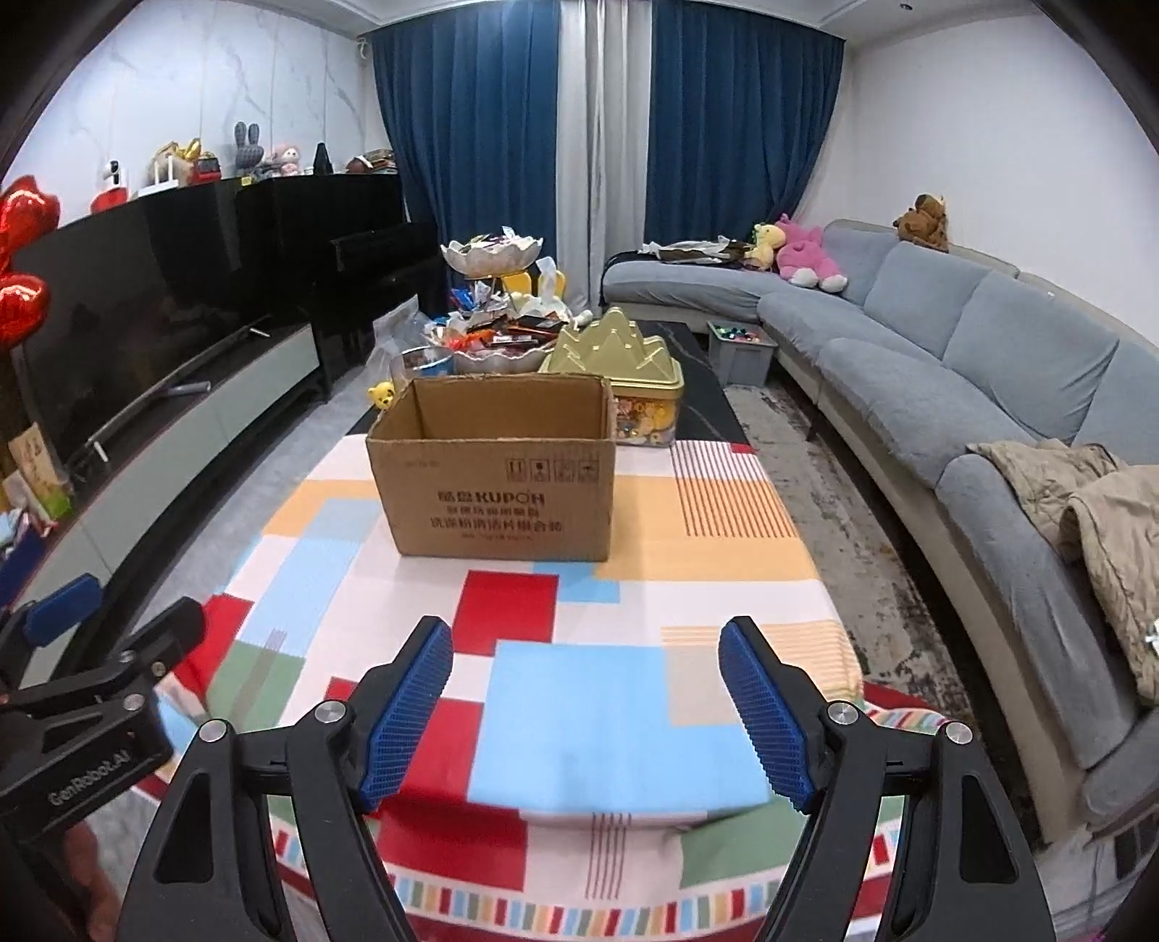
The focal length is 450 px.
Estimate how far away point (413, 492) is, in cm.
40.6
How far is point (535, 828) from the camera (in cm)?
26.8
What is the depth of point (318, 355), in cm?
162.6
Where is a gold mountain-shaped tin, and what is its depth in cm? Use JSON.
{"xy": [631, 370], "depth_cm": 59.2}
